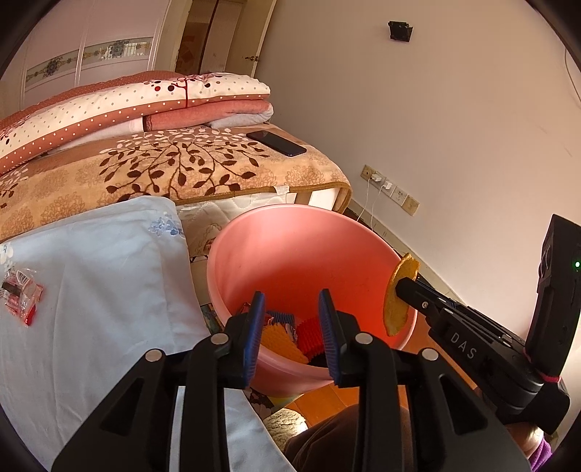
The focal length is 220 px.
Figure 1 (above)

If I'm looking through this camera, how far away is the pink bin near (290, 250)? about 32.1 centimetres
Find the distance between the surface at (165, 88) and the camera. about 37.7 centimetres
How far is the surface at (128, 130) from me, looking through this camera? about 40.1 centimetres
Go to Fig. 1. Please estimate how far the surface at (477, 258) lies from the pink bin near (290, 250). about 110.9 centimetres
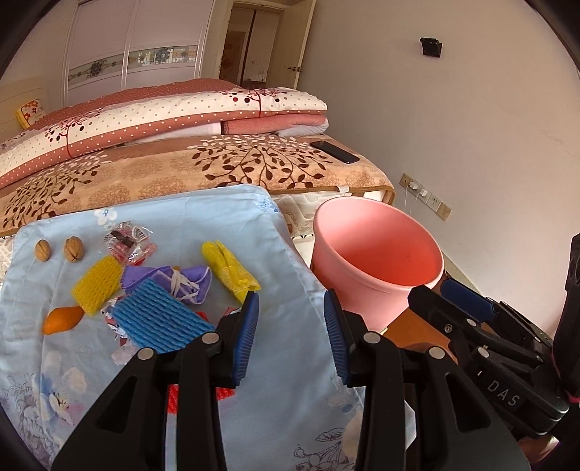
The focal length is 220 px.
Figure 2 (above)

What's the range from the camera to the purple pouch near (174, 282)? about 19.8 centimetres
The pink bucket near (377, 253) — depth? about 44.2 centimetres
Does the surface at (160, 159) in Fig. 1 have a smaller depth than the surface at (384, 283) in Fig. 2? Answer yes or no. no
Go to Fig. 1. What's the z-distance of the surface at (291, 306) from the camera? about 39.6 centimetres
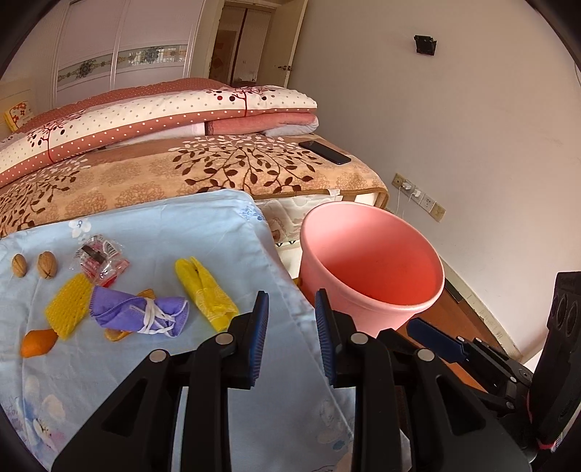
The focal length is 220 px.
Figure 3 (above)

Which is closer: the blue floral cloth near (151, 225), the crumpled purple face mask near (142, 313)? the crumpled purple face mask
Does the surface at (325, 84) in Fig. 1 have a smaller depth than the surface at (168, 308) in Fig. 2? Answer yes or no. no
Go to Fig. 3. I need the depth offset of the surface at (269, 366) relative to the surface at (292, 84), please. about -195.4 centimetres
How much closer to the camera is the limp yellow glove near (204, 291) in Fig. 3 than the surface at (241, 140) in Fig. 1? 29.5 centimetres
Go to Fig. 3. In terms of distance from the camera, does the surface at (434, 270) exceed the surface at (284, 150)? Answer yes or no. no
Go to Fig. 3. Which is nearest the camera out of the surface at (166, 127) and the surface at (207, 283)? the surface at (207, 283)
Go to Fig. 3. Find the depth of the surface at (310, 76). about 183.5 centimetres
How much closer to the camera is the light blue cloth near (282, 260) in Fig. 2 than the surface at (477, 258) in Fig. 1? 57.8 centimetres
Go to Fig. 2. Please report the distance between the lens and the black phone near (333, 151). about 62.7 centimetres
